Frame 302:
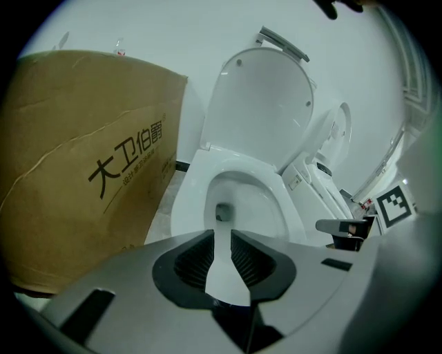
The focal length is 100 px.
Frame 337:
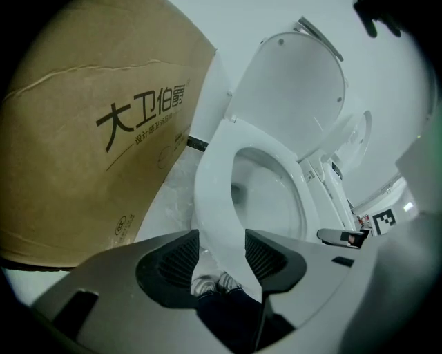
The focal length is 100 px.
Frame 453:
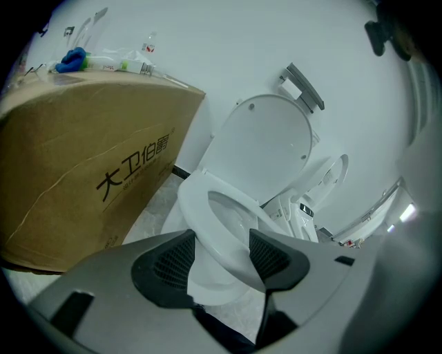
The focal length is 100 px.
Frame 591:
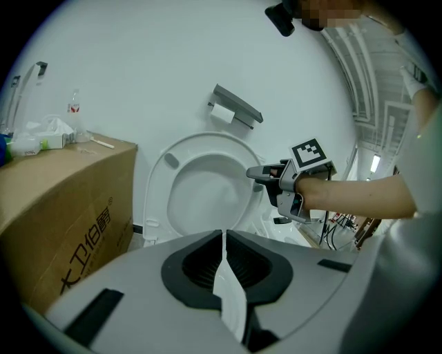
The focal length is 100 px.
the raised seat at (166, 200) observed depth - 10.8 inches
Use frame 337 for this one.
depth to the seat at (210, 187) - 6.2 inches
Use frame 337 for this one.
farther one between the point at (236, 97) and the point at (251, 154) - the point at (251, 154)
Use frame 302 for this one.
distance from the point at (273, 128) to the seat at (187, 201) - 14.1 inches
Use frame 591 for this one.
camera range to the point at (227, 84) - 17.3 inches
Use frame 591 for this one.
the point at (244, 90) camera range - 18.6 inches
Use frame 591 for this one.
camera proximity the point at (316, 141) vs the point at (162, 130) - the point at (316, 141)
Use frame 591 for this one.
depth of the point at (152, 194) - 10.1 inches
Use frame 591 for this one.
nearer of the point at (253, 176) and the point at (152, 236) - the point at (253, 176)
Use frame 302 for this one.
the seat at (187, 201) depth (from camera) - 8.2 inches
